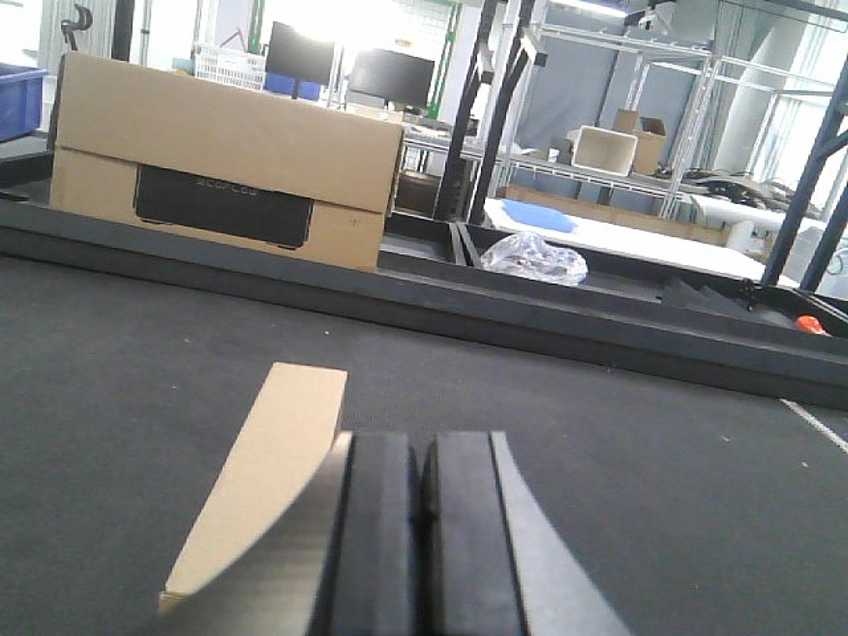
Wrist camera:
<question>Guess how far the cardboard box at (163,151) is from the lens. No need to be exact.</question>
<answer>0.93 m, roughly.</answer>
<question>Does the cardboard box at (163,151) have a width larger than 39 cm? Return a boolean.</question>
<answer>False</answer>
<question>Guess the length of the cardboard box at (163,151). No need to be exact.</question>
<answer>My estimate is 0.48 m.</answer>
